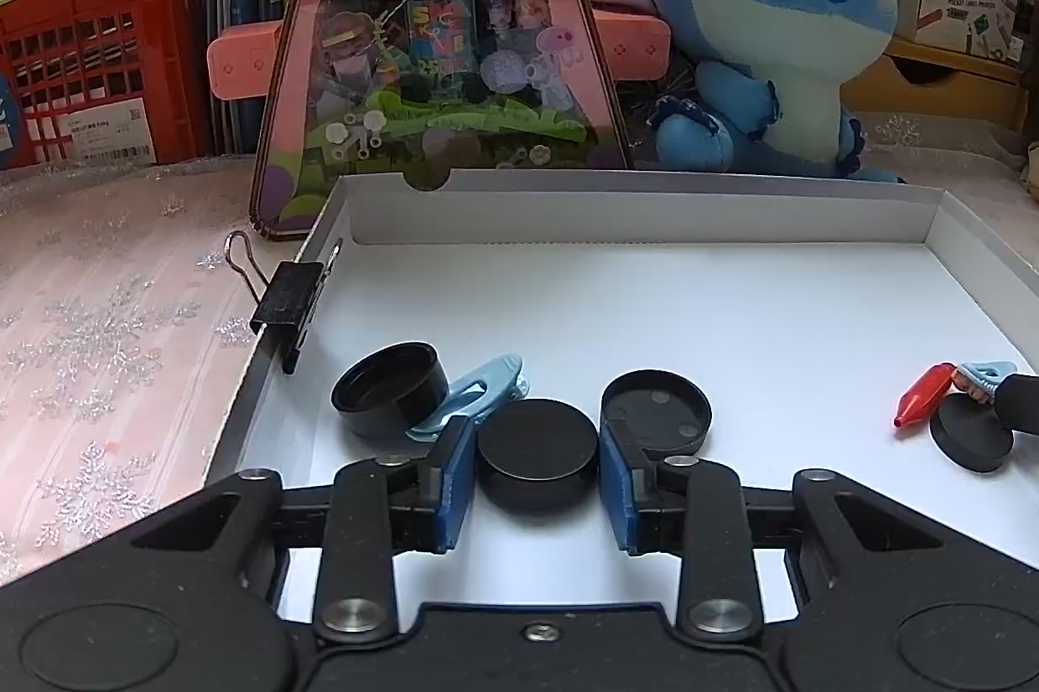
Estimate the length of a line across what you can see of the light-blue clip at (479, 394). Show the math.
Physical size ≈ 3.8 cm
Opposite edges: (409, 436), (522, 369)
Size in the image = √((522 − 409)² + (436 − 369)²) = 131 px
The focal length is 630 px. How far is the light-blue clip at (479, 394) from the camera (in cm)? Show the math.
Distance = focal length × physical size ÷ size in the image = 630 × 3.8 ÷ 131 = 18.3 cm
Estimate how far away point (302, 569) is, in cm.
13.6
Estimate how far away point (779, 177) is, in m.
0.275
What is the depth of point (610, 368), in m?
0.212
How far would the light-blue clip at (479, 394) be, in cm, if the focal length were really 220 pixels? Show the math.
Distance = focal length × physical size ÷ size in the image = 220 × 3.8 ÷ 131 = 6.4 cm
